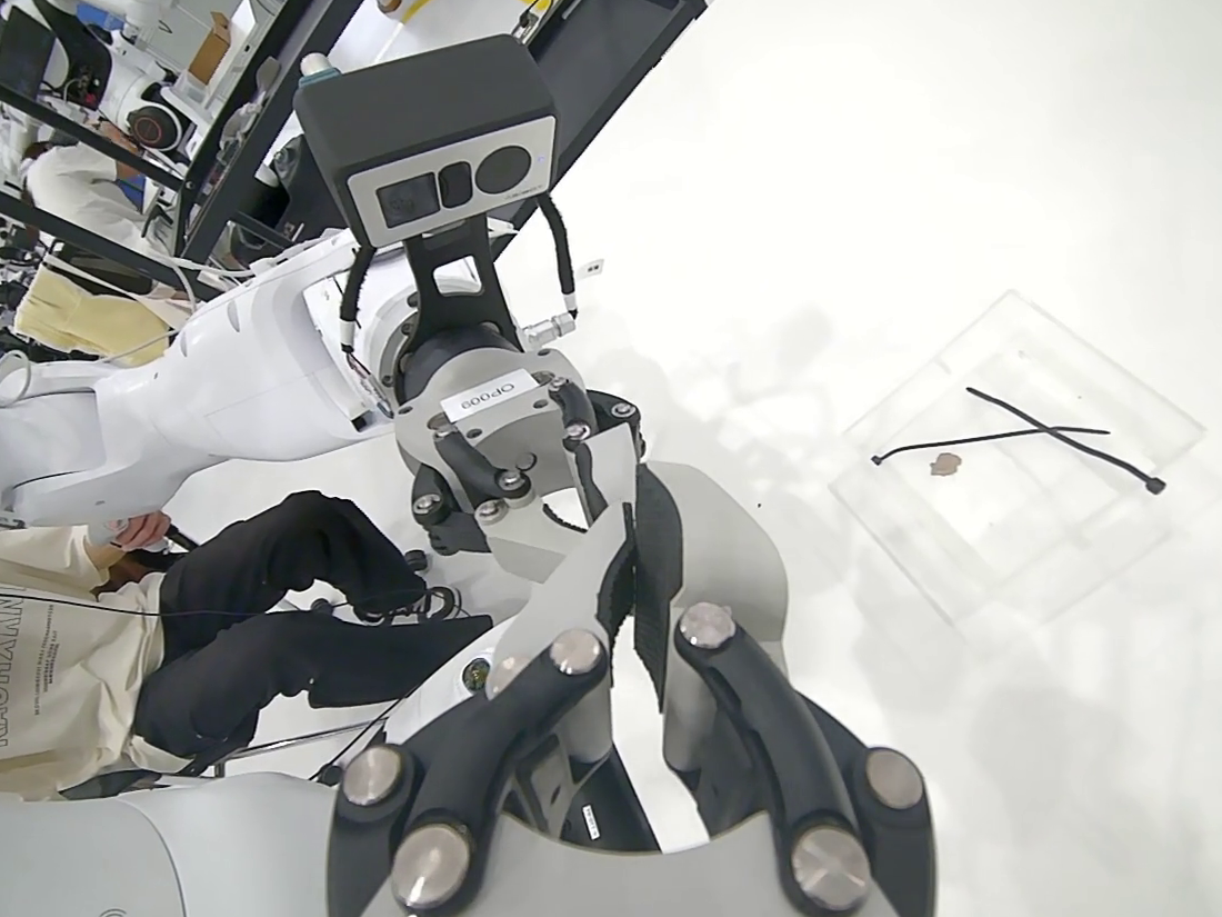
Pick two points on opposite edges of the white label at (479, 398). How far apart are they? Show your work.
Real size ≈ 3.4 cm
Endpoints: (444, 413), (531, 377)
Size in the image = √((531 - 444)² + (413 - 377)²) = 94 px
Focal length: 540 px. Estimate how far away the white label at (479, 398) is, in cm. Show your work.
Distance from the camera = focal length · real size / size in the image = 540 · 3.4 / 94 = 19.5 cm
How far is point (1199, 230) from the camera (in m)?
0.223
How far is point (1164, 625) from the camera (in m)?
0.197
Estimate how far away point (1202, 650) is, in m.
0.188
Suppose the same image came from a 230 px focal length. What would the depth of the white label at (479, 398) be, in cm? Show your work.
Distance from the camera = focal length · real size / size in the image = 230 · 3.4 / 94 = 8.3 cm
